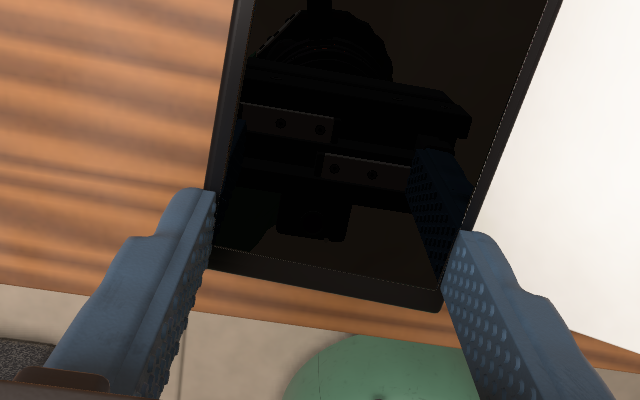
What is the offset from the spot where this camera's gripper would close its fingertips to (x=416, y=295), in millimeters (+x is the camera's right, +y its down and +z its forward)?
(25, 16, 8)

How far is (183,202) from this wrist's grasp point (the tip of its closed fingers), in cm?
4.3

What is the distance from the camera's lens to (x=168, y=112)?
22.2cm

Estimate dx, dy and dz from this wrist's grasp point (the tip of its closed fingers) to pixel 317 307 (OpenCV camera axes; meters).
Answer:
(-0.005, 0.040, 0.110)

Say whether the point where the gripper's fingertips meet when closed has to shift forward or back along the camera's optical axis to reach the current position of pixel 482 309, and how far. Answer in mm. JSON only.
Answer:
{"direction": "back", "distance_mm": 28}

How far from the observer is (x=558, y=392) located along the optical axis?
0.314 ft

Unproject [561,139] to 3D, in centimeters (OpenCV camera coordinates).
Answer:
(9.9, -2.5, 22.4)

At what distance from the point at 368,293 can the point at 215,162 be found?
0.058 m

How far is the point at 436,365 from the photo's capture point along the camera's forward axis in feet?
3.557

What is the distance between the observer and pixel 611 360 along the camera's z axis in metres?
0.276

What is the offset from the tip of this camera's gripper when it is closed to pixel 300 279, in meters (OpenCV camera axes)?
(-0.009, 0.011, 0.005)

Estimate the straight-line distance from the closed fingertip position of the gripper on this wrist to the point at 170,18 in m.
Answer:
0.114

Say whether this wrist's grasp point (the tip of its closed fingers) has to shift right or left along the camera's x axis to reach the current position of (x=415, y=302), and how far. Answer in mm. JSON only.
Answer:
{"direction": "right", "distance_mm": 24}

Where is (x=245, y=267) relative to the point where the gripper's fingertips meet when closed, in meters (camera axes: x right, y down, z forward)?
(-0.025, 0.008, 0.003)

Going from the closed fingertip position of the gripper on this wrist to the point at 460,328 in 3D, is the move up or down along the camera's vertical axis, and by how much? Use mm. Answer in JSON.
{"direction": "down", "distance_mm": 21}

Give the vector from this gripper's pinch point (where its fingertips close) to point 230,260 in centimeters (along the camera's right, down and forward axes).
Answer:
(-2.9, 0.6, 0.2)

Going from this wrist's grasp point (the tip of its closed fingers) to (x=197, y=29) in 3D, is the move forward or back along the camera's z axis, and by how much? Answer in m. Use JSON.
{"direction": "forward", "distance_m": 0.056}

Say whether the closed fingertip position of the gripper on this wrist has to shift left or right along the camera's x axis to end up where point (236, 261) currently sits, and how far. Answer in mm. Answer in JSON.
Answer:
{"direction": "left", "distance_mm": 27}
